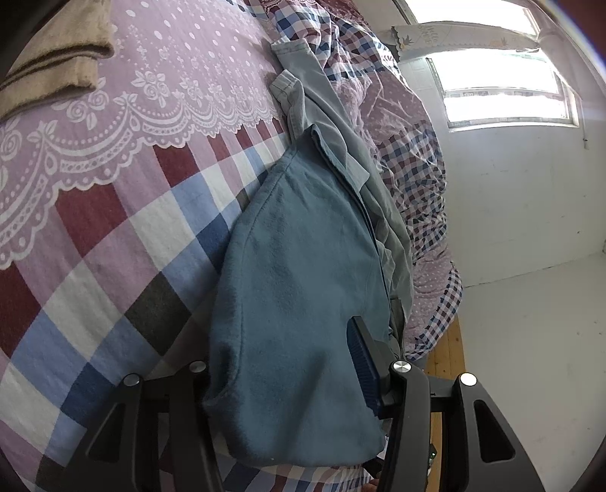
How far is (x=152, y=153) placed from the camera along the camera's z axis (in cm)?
7.9

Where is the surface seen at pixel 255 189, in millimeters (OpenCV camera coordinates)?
(-33, -57, 172)

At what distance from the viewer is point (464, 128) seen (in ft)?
2.803

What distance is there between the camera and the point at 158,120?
0.079m

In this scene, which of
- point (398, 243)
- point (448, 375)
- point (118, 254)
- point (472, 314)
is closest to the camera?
point (118, 254)

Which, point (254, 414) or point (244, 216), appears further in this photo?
point (244, 216)

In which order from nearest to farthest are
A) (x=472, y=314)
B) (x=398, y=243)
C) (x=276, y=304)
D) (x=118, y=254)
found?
(x=118, y=254)
(x=276, y=304)
(x=398, y=243)
(x=472, y=314)

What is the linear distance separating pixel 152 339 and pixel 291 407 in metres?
0.081

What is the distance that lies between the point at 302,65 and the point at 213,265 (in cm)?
36.6

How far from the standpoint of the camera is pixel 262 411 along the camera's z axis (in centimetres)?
9.1

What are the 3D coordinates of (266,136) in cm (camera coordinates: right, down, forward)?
(-3.2, -12.8, 20.9)

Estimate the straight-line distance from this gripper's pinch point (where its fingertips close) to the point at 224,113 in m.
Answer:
0.162

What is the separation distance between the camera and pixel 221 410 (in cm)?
6.9

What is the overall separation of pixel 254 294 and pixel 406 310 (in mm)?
764

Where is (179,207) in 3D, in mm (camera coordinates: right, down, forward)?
(-53, -25, 94)

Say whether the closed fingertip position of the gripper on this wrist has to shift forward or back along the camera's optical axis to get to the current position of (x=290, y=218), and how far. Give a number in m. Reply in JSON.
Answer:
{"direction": "forward", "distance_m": 0.031}

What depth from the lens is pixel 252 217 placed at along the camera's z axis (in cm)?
13.7

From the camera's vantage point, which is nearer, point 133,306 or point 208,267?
point 133,306

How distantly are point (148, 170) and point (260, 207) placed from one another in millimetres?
78

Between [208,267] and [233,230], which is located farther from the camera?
[233,230]

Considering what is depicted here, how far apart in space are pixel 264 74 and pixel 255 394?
0.349 m

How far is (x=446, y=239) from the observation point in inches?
39.55

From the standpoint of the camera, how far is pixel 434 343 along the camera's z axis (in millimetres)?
865

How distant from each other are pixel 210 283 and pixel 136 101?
95 millimetres

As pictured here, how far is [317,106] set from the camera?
1.088 ft

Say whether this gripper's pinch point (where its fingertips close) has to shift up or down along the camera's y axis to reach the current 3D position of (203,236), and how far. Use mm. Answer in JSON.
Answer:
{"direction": "up", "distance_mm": 48}

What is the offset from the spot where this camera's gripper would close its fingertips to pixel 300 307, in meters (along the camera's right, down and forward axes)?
(0.002, -0.008, 0.011)
